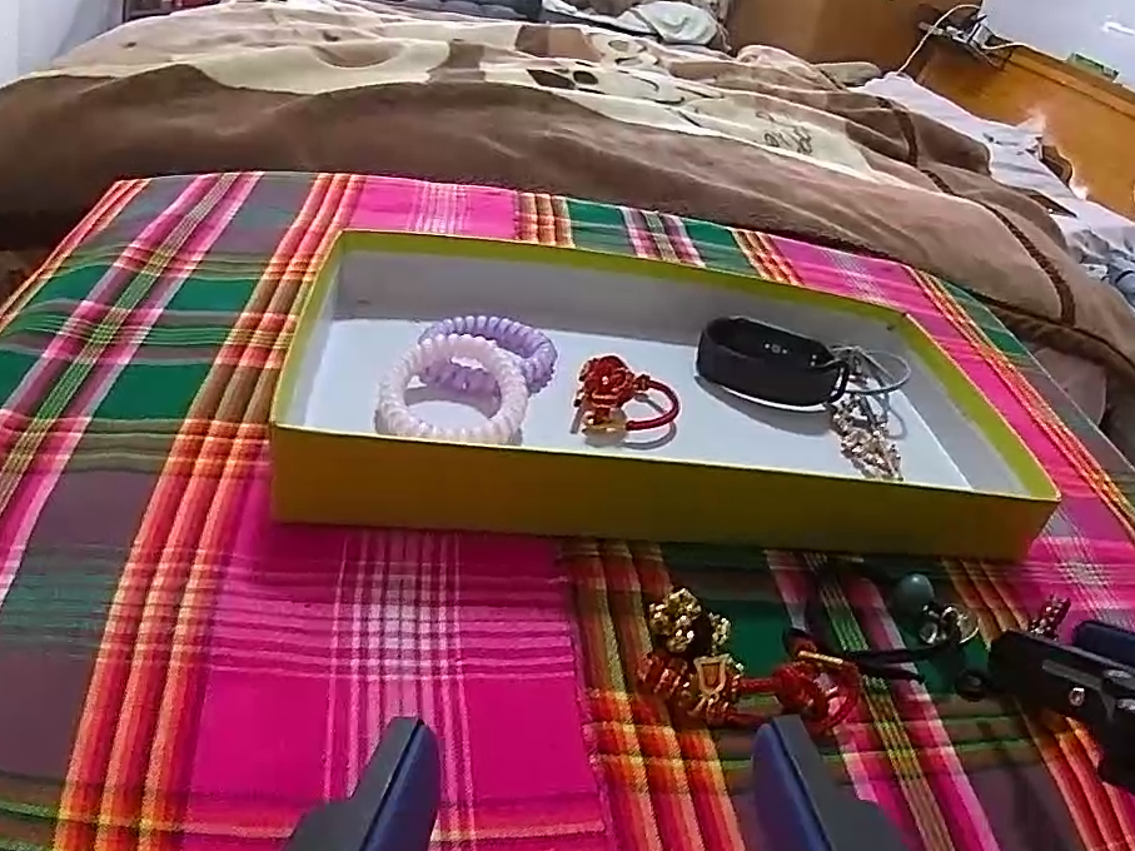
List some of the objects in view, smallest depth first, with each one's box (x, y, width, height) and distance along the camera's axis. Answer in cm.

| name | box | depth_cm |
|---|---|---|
| red hair tie | [639, 588, 223, 147] | 20.2 |
| black hair tie | [786, 558, 190, 125] | 23.4 |
| pink coiled hair tie | [377, 333, 151, 111] | 27.0 |
| red hair tie | [572, 355, 109, 82] | 27.7 |
| purple coiled hair tie | [419, 314, 138, 89] | 29.1 |

